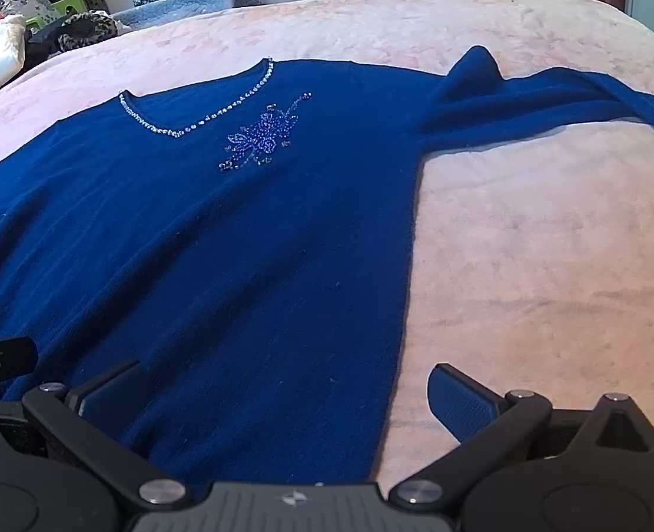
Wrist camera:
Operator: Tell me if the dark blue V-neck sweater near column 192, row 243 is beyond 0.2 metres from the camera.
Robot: yes
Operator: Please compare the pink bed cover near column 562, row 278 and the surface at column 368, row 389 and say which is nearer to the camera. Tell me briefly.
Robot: Closer: the surface at column 368, row 389
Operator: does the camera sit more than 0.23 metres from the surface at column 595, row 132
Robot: yes
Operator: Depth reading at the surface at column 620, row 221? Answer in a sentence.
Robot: The camera is 0.242 metres from the surface at column 620, row 221.
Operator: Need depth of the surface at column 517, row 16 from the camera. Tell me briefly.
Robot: Looks like 0.533 metres.
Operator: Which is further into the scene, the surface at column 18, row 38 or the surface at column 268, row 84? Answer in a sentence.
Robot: My answer is the surface at column 18, row 38.
